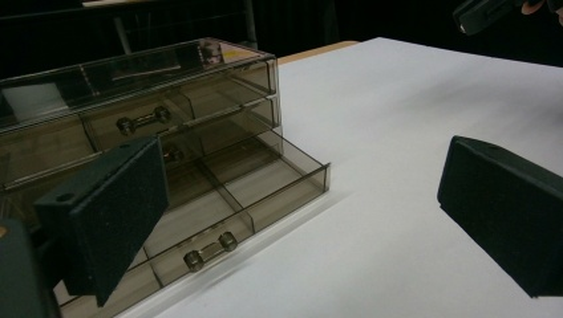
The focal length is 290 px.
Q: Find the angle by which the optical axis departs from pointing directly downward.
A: 56°
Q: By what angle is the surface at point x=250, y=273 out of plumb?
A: 90°
